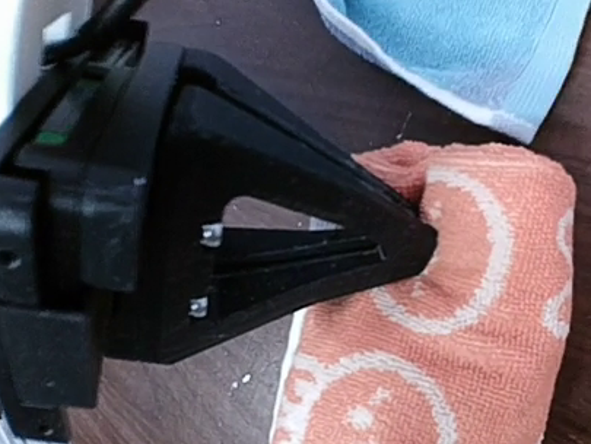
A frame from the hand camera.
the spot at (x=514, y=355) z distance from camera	4.3 inches
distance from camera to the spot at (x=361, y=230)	4.5 inches
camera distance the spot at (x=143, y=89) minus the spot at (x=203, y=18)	-6.9 inches
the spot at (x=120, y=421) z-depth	9.9 inches
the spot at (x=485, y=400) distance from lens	4.4 inches
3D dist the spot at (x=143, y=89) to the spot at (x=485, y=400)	4.1 inches
